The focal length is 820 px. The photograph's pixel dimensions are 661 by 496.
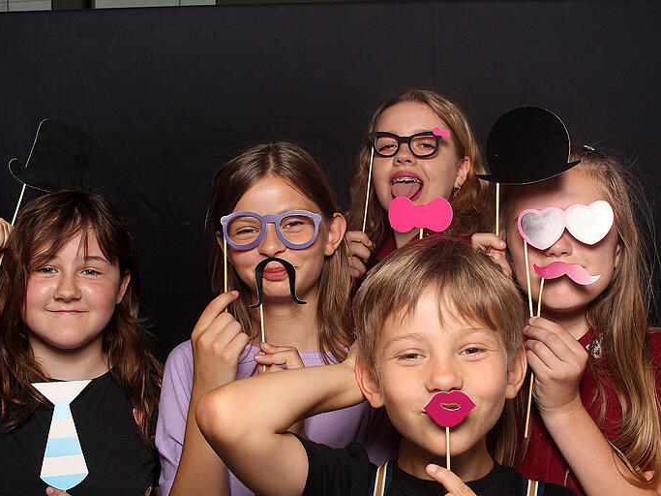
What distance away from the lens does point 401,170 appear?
7.08ft

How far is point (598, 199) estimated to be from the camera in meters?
1.71

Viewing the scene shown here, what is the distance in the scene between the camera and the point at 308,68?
8.77 ft

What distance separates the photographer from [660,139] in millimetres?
2598

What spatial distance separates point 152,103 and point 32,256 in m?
0.98

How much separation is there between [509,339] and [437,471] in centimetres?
30

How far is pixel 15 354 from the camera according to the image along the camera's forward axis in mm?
1880

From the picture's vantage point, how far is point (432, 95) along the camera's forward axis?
2.28 m

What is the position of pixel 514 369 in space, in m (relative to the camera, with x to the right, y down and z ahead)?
(0.32, 0.21, 1.41)

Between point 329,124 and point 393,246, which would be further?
point 329,124

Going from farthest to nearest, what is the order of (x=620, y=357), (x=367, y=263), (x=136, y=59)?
(x=136, y=59) > (x=367, y=263) > (x=620, y=357)

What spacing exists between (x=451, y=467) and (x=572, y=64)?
1.65 metres

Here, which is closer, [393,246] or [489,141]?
[489,141]

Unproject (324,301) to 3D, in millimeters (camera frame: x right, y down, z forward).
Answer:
(-14, 126, 1923)

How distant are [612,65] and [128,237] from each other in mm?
1599

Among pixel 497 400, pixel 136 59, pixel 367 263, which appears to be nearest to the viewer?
pixel 497 400

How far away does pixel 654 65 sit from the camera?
2.57m

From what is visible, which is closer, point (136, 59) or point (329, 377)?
point (329, 377)

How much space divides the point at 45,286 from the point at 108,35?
111 centimetres

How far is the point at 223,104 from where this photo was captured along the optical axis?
8.87ft

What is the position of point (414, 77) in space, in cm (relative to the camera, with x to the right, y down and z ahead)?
(27, -55, 264)

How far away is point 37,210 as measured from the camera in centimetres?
194

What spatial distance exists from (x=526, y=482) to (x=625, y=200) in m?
0.69
